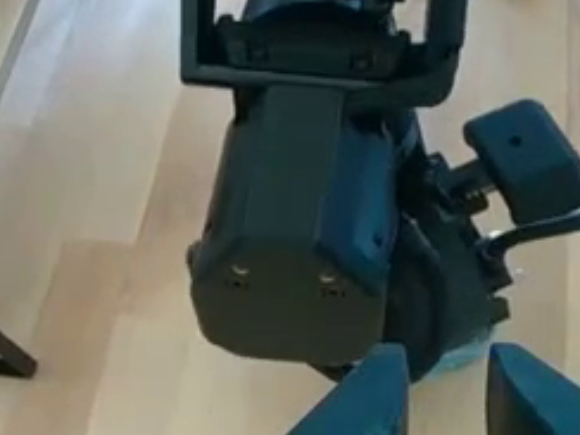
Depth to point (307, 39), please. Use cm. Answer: 23.0
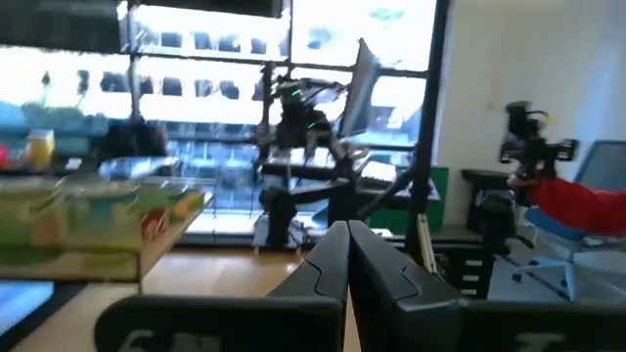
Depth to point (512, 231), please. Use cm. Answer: 86.4
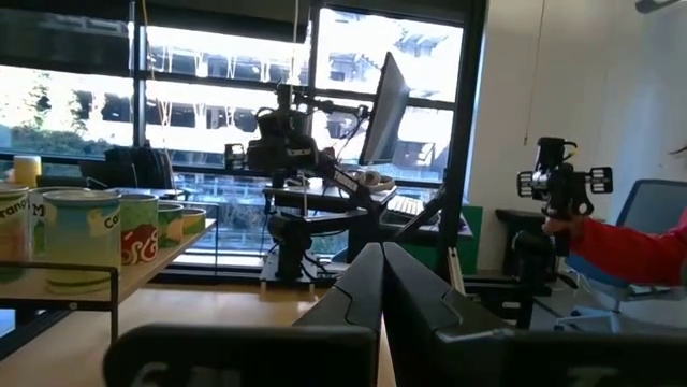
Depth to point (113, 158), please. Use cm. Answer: 251.9
